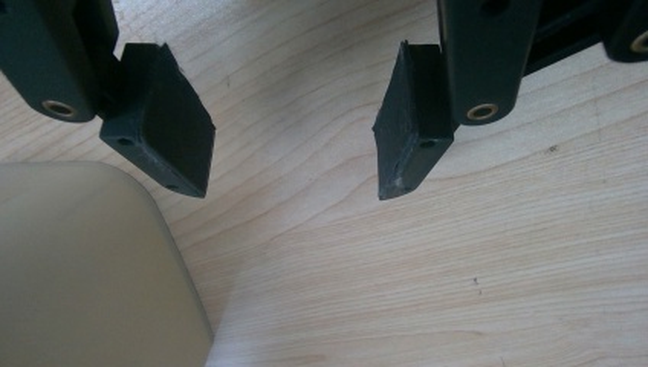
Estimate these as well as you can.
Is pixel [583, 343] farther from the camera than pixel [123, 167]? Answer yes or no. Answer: Yes
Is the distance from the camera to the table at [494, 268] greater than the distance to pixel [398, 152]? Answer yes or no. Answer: Yes
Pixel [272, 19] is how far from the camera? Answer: 11.1 cm.
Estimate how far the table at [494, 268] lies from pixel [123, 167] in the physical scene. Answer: It's about 17.6 cm.
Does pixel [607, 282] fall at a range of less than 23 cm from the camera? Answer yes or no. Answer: Yes
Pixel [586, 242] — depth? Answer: Looks like 14.1 cm.
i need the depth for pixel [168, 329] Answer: Maybe 15.9 cm.
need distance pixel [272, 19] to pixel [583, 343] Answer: Estimated: 21.4 cm.
